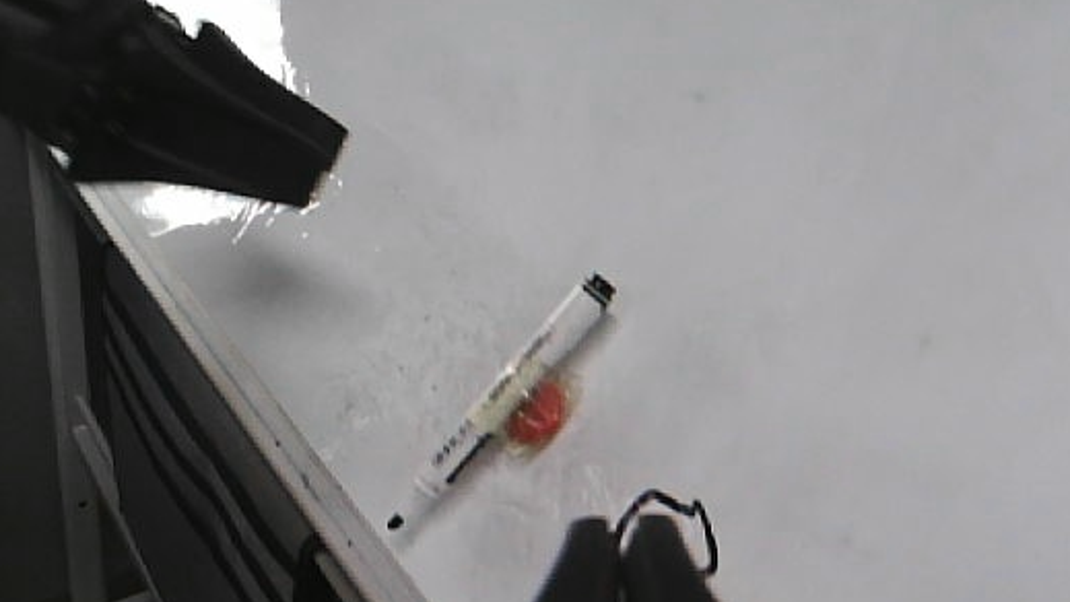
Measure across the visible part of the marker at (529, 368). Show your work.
Actual span ≈ 12.5 cm
Edges: (419, 490), (607, 282)
Span in the image = √((607 - 419)² + (490 - 282)²) = 280 px
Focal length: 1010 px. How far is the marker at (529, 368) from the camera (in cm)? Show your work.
Distance from the camera = focal length × actual span / span in the image = 1010 × 12.5 / 280 = 45.1 cm
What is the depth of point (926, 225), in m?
0.381
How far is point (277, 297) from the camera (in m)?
0.548
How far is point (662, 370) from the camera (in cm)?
41.2
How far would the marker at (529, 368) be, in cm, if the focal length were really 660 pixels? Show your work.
Distance from the camera = focal length × actual span / span in the image = 660 × 12.5 / 280 = 29.5 cm
